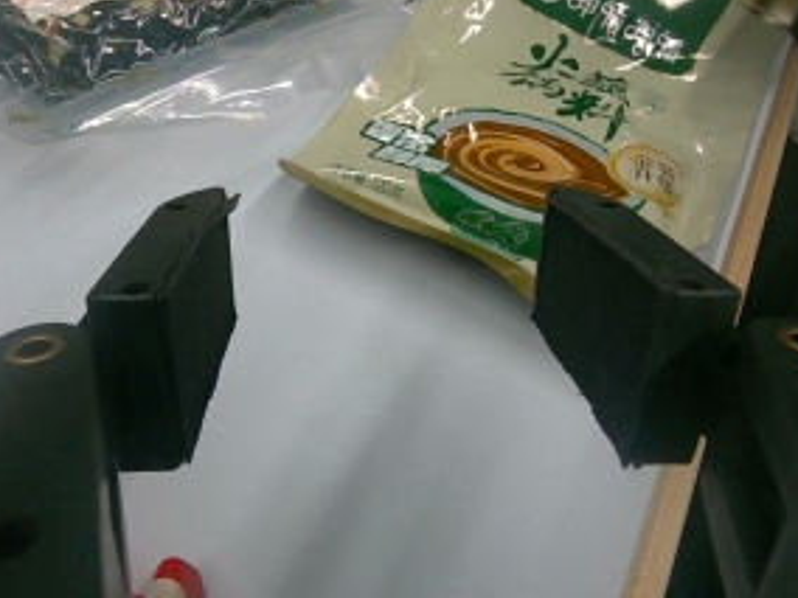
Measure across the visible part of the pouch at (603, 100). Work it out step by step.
Actual size ≈ 13.4 cm
Edges: (423, 7), (745, 173)
Size in pixels = √((745 − 423)² + (173 − 7)²) = 362 px
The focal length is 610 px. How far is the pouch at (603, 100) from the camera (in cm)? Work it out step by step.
Depth = focal length × actual size ÷ size in pixels = 610 × 13.4 ÷ 362 = 22.6 cm
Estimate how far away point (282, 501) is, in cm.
14.5
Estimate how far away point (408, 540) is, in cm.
14.3
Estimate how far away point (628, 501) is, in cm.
15.3
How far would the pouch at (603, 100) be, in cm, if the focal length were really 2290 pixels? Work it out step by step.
Depth = focal length × actual size ÷ size in pixels = 2290 × 13.4 ÷ 362 = 84.8 cm
